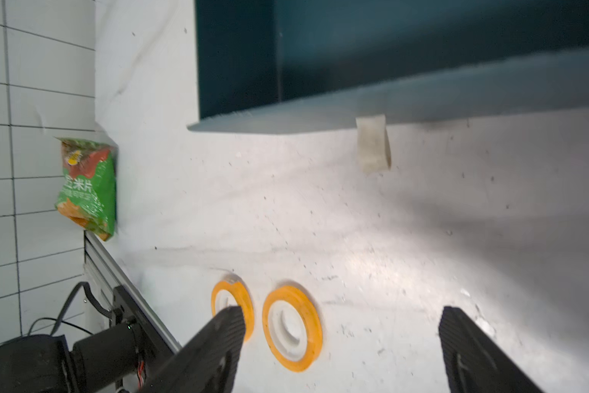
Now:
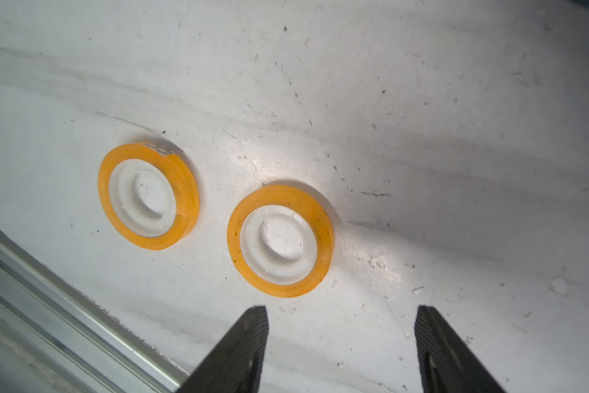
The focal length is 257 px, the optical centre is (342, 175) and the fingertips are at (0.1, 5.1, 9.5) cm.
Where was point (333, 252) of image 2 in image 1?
[321, 329]
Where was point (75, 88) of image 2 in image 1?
[202, 258]
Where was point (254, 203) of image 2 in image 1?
[270, 302]
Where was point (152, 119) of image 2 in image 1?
[228, 264]
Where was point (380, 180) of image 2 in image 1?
[328, 267]
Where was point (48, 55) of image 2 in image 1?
[193, 246]
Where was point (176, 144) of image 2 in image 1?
[238, 275]
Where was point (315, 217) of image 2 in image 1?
[300, 304]
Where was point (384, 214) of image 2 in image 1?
[338, 292]
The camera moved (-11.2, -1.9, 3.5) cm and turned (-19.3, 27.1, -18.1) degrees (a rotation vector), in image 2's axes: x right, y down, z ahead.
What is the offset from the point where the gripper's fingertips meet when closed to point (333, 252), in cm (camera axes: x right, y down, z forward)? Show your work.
In image 1: (321, 329)
Lens distortion: small
Without the rotation = (321, 329) rotated by (19.3, -27.1, 18.1) degrees = (157, 212)
Shift in x = 157 - 333 = -176 px
Pixels from centre = 157 - 342 = -185 px
Depth = (focal length * move right - pixels from centre * move ahead) / shift = (257 * (-11.2) - (-185) * 3.5) / (-176) = (-2878.4 - (-647.5)) / (-176) = -2230.9 / (-176) = 12.7 cm
Right of the camera: about -0.4 cm
Down from the camera: about 3.6 cm
Offset = (right, down, depth) - fingertips = (-0.4, 3.6, 12.7) - (0.1, 5.1, 9.5) = (-0.5, -1.5, 3.2) cm
Would closing now pinch that exact spot? no
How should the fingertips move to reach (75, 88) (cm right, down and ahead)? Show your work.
In image 1: (202, 258)
Lens distortion: small
Without the rotation = (202, 258) rotated by (19.3, -27.1, 18.1) degrees = (-42, 90)
Shift in x = -42 - 75 = -117 px
Pixels from centre = -42 - 342 = -384 px
Depth = (focal length * move right - pixels from centre * move ahead) / shift = (257 * (-11.2) - (-384) * 3.5) / (-117) = (-2878.4 - (-1344)) / (-117) = -1534.4 / (-117) = 13.1 cm
Right of the camera: about -13.6 cm
Down from the camera: about -4.2 cm
Offset = (right, down, depth) - fingertips = (-13.6, -4.2, 13.1) - (0.1, 5.1, 9.5) = (-13.7, -9.3, 3.6) cm
Would closing now pinch that exact spot? no
